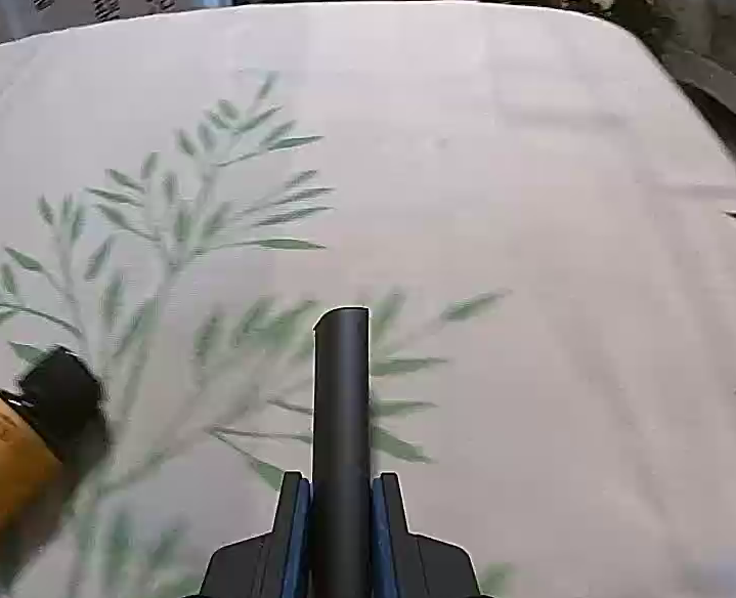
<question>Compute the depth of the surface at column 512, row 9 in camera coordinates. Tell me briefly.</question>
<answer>The camera is separated from the surface at column 512, row 9 by 318 millimetres.</answer>
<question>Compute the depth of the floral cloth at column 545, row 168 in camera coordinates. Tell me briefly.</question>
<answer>The camera is separated from the floral cloth at column 545, row 168 by 214 millimetres.</answer>
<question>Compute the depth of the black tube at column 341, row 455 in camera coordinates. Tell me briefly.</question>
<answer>The camera is separated from the black tube at column 341, row 455 by 123 millimetres.</answer>
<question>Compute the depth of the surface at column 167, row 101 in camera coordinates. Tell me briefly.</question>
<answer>The camera is separated from the surface at column 167, row 101 by 253 millimetres.</answer>
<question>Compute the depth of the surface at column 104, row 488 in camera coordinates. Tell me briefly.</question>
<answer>The camera is separated from the surface at column 104, row 488 by 134 millimetres.</answer>
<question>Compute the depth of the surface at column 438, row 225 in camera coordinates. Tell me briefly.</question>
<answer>The camera is separated from the surface at column 438, row 225 by 193 millimetres.</answer>
